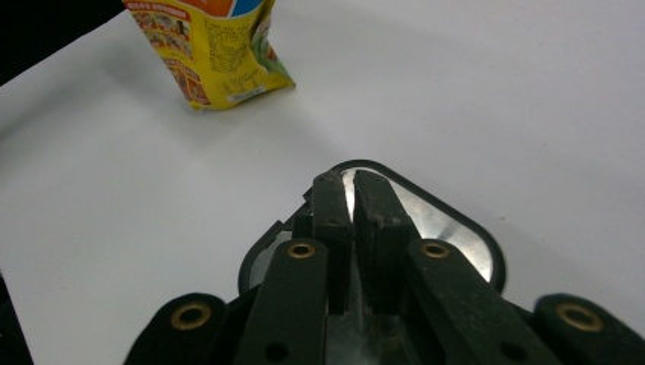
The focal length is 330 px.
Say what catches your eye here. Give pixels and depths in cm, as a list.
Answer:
- pouch [221,46]: 22.3 cm

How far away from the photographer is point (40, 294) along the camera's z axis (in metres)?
0.239

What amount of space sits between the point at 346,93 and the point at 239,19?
0.105m

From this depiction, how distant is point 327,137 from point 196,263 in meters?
0.131

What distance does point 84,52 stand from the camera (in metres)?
0.412

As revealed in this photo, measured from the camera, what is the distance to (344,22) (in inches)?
13.09

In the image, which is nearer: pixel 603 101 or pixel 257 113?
pixel 603 101

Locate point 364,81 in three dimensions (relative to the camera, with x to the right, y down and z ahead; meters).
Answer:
(0.036, -0.086, 0.281)

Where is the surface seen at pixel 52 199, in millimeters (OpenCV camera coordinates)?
(-235, 16, 287)

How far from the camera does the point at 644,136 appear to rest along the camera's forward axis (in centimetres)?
20.2

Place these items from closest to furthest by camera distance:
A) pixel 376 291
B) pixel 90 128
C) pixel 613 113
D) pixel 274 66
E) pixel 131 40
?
1. pixel 376 291
2. pixel 613 113
3. pixel 274 66
4. pixel 90 128
5. pixel 131 40

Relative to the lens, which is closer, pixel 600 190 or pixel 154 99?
pixel 600 190

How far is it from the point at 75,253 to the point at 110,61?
24.8 cm

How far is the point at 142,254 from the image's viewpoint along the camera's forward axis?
0.776ft

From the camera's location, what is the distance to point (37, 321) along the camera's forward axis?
22.7 centimetres

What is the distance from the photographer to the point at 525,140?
218 millimetres

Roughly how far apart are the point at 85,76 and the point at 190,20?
0.246 metres

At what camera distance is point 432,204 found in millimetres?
208
